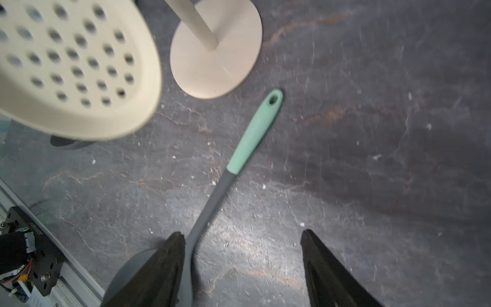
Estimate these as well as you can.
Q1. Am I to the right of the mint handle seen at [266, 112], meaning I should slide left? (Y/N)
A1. N

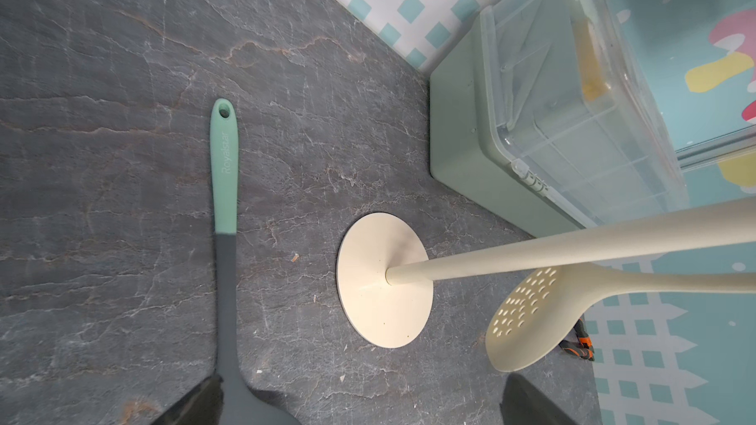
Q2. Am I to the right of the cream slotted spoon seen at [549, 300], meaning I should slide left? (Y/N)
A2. N

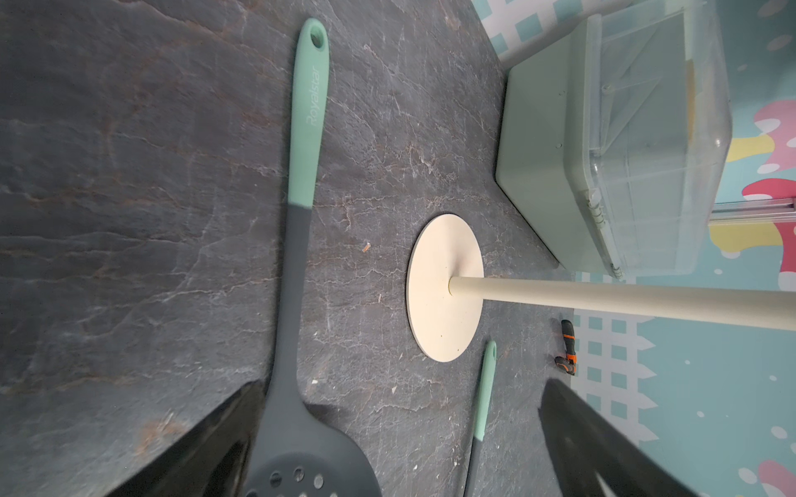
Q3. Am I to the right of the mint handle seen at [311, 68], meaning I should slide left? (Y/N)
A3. Y

